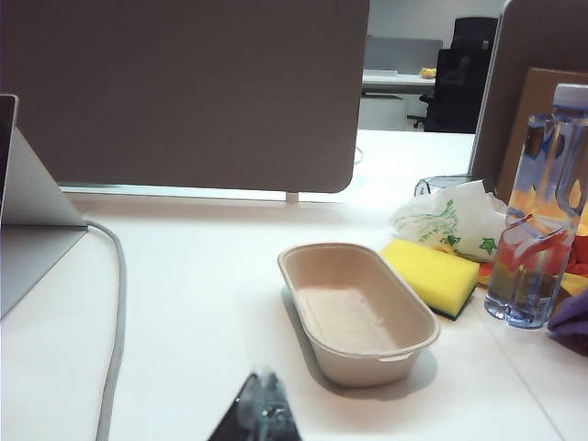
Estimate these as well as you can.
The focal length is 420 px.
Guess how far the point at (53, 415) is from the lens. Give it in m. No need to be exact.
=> 0.30 m
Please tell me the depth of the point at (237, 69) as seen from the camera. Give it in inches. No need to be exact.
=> 25 in
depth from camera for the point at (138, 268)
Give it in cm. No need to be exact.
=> 49 cm
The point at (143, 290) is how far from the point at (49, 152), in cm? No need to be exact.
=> 37 cm
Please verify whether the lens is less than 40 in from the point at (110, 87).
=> yes
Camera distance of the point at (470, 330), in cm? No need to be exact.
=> 41 cm
